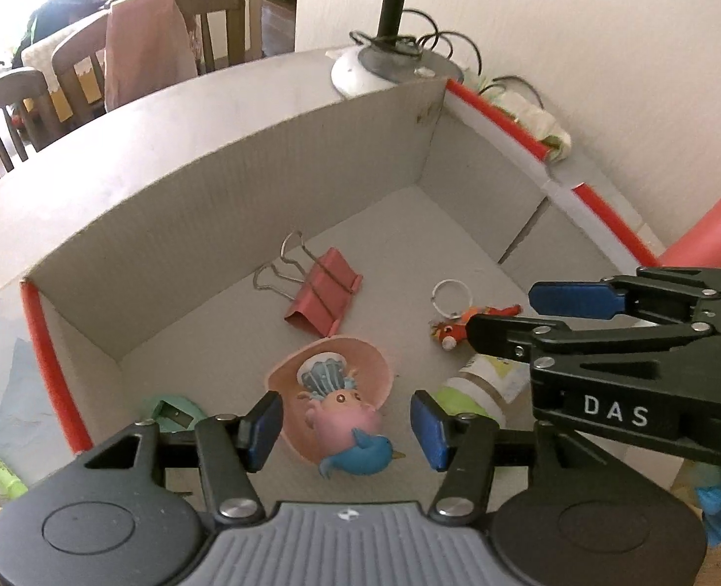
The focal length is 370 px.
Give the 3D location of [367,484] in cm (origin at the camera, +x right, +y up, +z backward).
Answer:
(0.5, -10.8, -18.9)

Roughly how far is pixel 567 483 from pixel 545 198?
7.54 inches

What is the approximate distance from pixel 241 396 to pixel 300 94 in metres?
0.323

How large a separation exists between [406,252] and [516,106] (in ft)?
0.965

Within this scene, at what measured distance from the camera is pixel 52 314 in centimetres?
12.4

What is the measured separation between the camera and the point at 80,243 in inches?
4.98

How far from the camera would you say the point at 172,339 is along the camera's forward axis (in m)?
0.211

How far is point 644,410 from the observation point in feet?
0.222

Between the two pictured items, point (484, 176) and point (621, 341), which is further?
point (484, 176)

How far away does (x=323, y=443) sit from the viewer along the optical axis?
162 mm

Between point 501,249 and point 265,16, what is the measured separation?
9.453 ft

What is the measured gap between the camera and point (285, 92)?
362 millimetres

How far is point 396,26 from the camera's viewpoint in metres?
0.357

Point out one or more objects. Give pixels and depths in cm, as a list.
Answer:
- red binder clip [324, 301]: 21.7 cm
- green sharpener [177, 414]: 17.4 cm
- open cardboard box [204, 229]: 18.2 cm

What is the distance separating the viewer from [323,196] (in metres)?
0.235

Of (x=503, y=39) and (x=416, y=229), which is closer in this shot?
(x=416, y=229)

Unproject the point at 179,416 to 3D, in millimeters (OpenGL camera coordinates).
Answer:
(-97, -66, -173)

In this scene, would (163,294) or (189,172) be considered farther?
(163,294)
